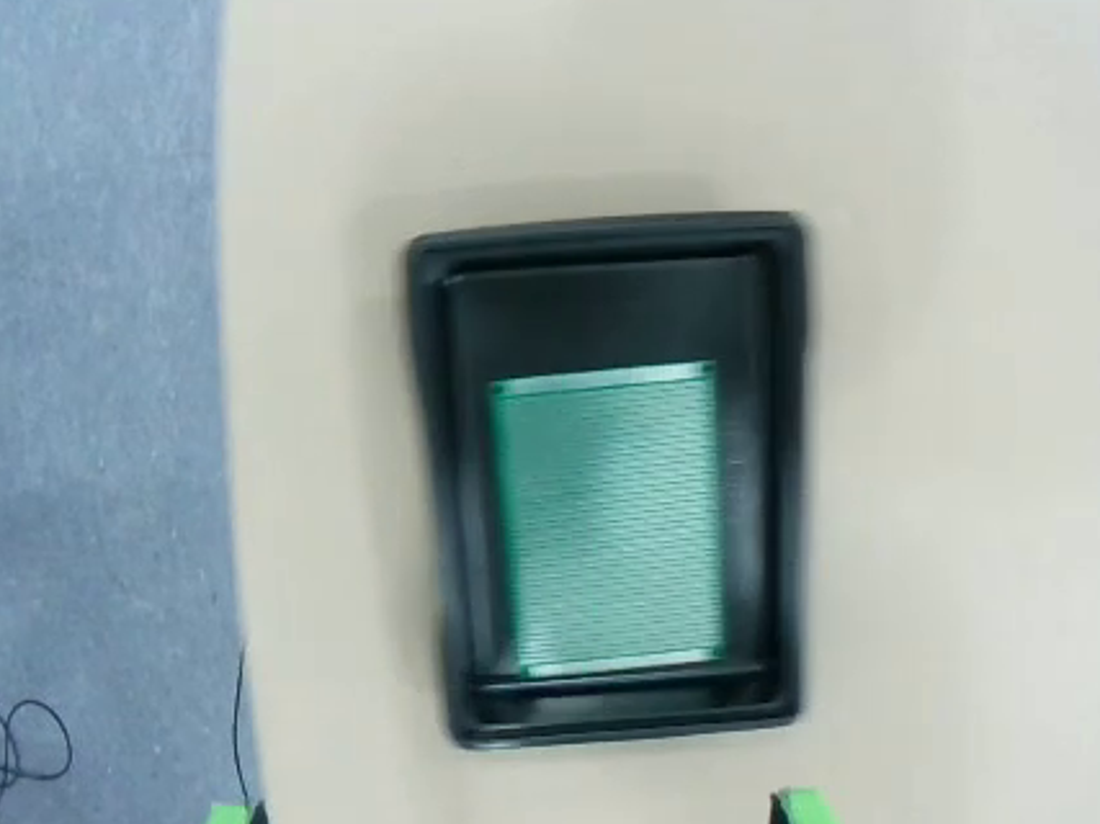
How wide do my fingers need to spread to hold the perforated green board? about 83 mm
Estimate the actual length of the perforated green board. about 117 mm
